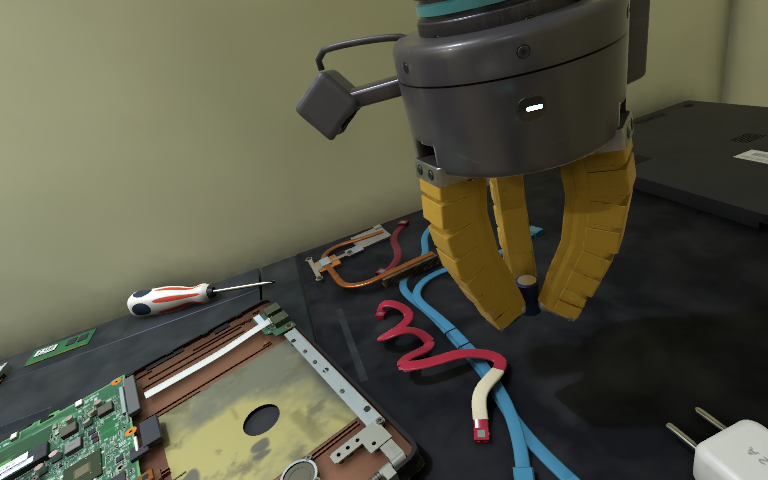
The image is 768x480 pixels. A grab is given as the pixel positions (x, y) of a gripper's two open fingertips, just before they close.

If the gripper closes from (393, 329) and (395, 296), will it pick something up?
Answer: Yes

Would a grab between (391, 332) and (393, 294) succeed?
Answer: Yes

